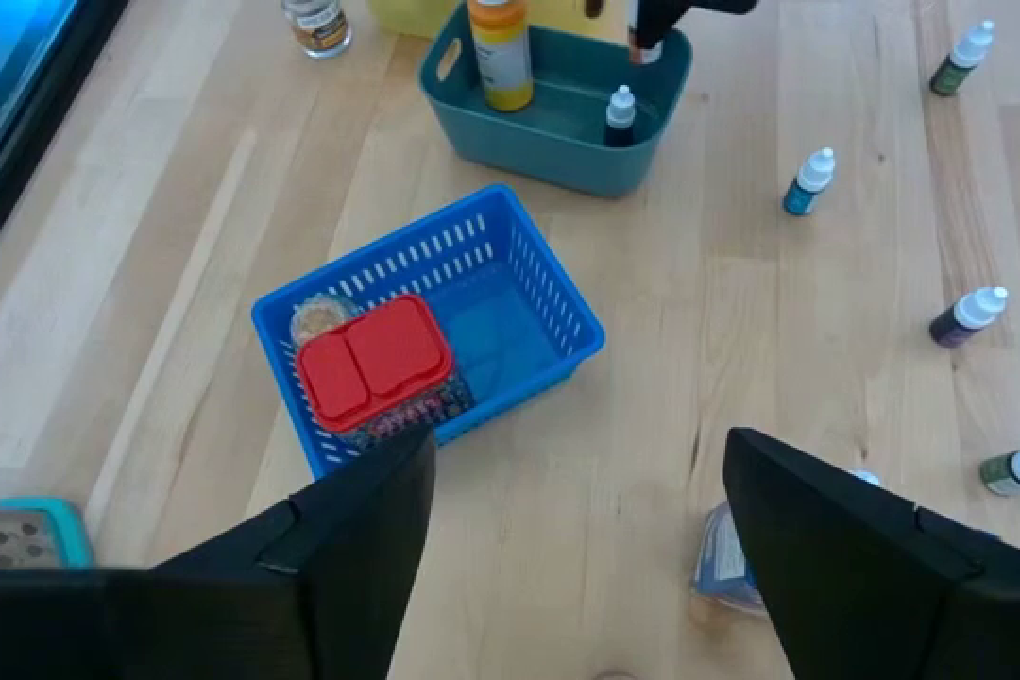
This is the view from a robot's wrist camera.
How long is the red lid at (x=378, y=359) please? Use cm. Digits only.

6.3

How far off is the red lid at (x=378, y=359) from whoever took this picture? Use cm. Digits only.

27.1

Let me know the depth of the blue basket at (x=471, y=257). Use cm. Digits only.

36.6

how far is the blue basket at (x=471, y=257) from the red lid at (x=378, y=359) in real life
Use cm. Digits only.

11.6

